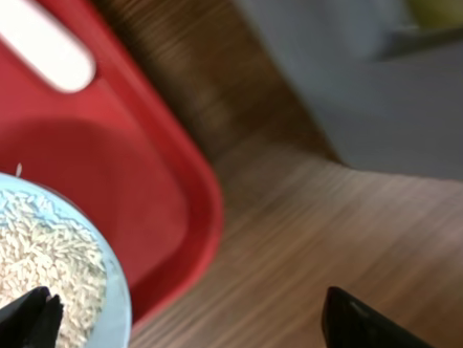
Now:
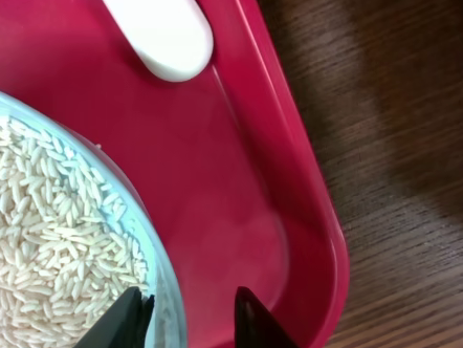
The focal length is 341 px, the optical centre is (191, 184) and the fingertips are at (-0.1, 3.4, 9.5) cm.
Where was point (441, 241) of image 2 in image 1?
[280, 157]
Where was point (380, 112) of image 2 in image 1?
[215, 85]
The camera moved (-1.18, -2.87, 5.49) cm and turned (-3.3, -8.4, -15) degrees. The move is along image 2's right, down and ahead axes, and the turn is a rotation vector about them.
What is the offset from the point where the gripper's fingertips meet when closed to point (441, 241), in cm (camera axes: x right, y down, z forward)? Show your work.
In image 1: (280, 157)
Lens distortion: small
Corrected for the turn = (280, 157) rotated by (3.3, 8.4, 15) degrees = (343, 168)
Parallax in x = 343 - 441 = -98 px
Pixels from centre = 343 - 191 = 152 px
Depth = (focal length * move right - pixels from centre * move ahead) / parallax = (341 * (-1.18) - 152 * 5.49) / (-98) = (-402.38 - 834.48) / (-98) = -1236.86 / (-98) = 12.6 cm
Right of the camera ≈ 9.4 cm
Down from the camera ≈ 2.1 cm
Offset = (right, down, depth) - fingertips = (9.4, 2.1, 12.6) - (-0.1, 3.4, 9.5) = (9.5, -1.3, 3.1) cm
If I closed now, would that point be between the fingertips? no
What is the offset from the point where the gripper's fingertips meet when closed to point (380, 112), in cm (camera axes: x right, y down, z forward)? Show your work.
In image 1: (215, 85)
Lens distortion: small
Corrected for the turn = (215, 85) rotated by (3.3, 8.4, 15) degrees = (295, 77)
Parallax in x = 295 - 380 = -85 px
Pixels from centre = 295 - 191 = 104 px
Depth = (focal length * move right - pixels from centre * move ahead) / parallax = (341 * (-1.18) - 104 * 5.49) / (-85) = (-402.38 - 570.96) / (-85) = -973.34 / (-85) = 11.5 cm
Right of the camera = (x - centre x) * depth / focal length = (380 - 191) * 11.5 / 341 = 6.4 cm
Down from the camera = (y - centre y) * depth / focal length = (112 - 184) * 11.5 / 341 = -2.4 cm
Offset = (right, down, depth) - fingertips = (6.4, -2.4, 11.5) - (-0.1, 3.4, 9.5) = (6.5, -5.8, 2.0) cm
If I closed now, would that point be between the fingertips? no
